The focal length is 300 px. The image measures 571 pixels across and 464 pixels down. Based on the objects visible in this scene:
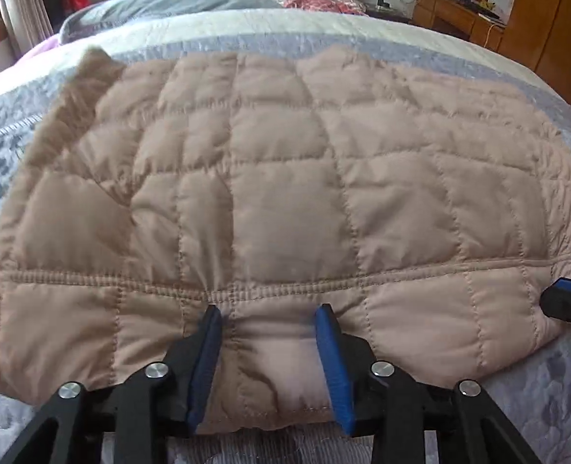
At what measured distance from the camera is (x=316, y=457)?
106 millimetres

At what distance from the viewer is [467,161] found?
0.145m

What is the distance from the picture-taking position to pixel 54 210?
0.355 feet

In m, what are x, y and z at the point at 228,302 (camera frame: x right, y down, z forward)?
(-0.022, 0.027, 0.113)

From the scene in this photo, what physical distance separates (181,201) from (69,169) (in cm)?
7.1

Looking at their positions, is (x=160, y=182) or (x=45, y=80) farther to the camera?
(x=45, y=80)

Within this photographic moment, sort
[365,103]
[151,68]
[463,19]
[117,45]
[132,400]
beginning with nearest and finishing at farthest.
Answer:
1. [132,400]
2. [365,103]
3. [151,68]
4. [117,45]
5. [463,19]

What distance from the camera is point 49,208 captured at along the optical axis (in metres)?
0.108

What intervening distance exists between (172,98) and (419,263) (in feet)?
0.578

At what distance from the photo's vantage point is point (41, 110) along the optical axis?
0.248 meters

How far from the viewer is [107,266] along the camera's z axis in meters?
0.109

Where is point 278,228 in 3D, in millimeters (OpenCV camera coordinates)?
(-3, -1, 125)

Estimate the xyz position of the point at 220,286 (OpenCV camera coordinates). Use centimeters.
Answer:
(-2.6, 2.2, 11.5)

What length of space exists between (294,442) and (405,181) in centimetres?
13.1

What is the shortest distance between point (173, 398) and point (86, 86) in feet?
0.728

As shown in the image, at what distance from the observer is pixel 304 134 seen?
154mm

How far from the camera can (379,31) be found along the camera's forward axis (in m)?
0.436

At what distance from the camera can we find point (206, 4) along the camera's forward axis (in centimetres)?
63.5

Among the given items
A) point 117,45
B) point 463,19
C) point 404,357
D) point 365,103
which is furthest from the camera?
point 463,19

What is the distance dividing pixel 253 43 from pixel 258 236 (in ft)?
1.085

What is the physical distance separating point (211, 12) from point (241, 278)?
0.574 metres

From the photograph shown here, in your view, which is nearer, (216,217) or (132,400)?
(132,400)

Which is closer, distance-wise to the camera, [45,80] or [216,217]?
[216,217]
